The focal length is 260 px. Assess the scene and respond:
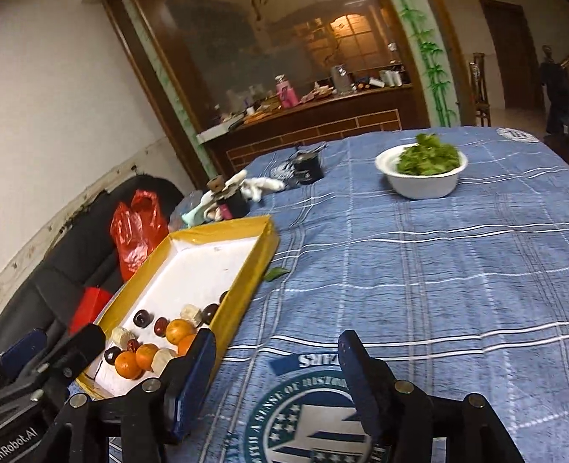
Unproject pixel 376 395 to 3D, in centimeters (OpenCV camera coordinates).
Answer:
(2.9, 4.8, 6.5)

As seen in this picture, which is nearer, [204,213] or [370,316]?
[370,316]

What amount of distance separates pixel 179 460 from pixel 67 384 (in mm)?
145

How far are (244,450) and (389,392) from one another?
0.160m

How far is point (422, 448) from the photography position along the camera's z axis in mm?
40

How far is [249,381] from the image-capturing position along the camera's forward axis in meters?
0.200

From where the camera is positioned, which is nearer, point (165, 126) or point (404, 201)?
point (404, 201)

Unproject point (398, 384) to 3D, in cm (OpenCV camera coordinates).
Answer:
(3.9, 4.9, 7.0)

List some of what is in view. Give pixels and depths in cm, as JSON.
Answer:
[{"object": "tray", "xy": [244, 295], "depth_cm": 29.2}, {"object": "oranges", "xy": [177, 330], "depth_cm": 26.3}]

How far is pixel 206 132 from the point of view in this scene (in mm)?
1390

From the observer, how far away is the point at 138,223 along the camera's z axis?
914 millimetres

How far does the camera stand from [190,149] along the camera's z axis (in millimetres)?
1689

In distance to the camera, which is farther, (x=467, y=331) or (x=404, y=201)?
(x=404, y=201)

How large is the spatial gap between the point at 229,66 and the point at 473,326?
165.7cm

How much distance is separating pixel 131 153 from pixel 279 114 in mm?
1040

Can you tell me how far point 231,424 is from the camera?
0.562ft

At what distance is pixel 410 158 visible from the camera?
0.366 meters

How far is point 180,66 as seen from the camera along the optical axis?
128.8 cm
